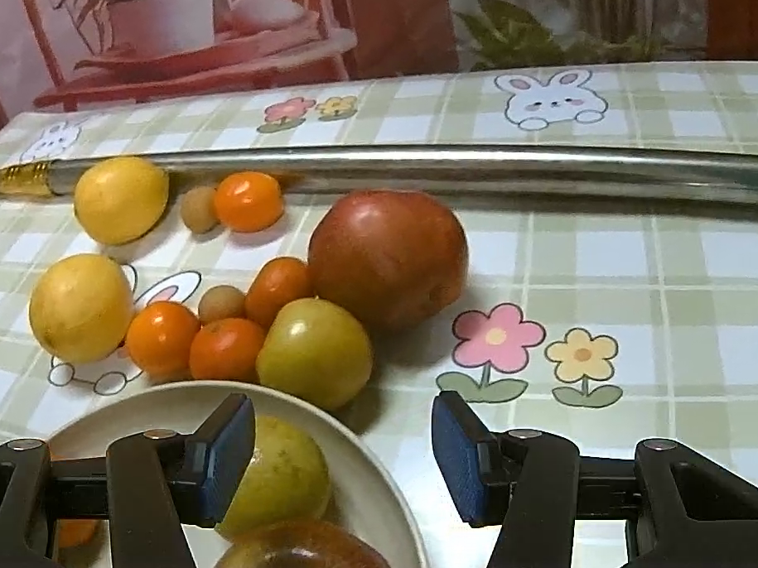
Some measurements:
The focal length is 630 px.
Counting pixel columns from the left edge, does the yellow-green fruit seen at (x=120, y=199) come before the middle column? Answer in JSON. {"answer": "yes"}
Starting above the yellow-green fruit seen at (x=120, y=199), does the gripper need to move right in the image to reach the large red fruit seen at (x=387, y=255)? Answer in JSON. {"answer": "yes"}
